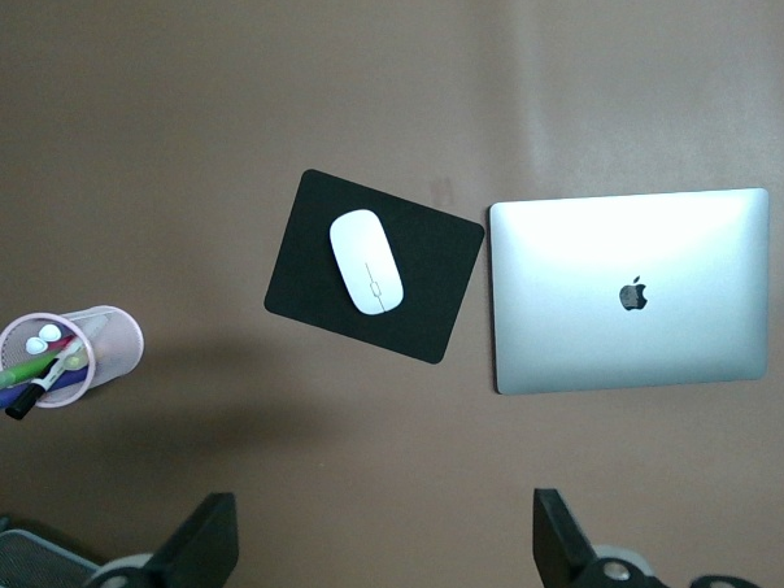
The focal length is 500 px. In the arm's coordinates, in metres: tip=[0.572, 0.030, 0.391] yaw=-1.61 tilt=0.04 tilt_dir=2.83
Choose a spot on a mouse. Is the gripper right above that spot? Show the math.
Mouse: at (361, 251)
Where the gripper would land: (414, 324)
Gap right in the picture ≈ -0.052 m
Gap up in the picture ≈ 0.081 m
Picture right, in the arm's axes = (cos(yaw), sin(yaw)) = (cos(-1.61), sin(-1.61)) = (-0.039, -0.999)
Picture up, in the arm's axes = (-sin(yaw), cos(yaw)) = (0.999, -0.039)
Move = gap right * picture right + gap up * picture up = -0.052 * (-0.039, -0.999) + 0.081 * (0.999, -0.039) = (0.083, 0.049) m
New position = tip + move = (0.572, 0.030) + (0.083, 0.049) = (0.655, 0.079) m
Length of the move = sqrt(0.083^2 + 0.049^2) = 0.096 m
Lined up (within 0.02 m)? 0.096 >= 0.02, so no
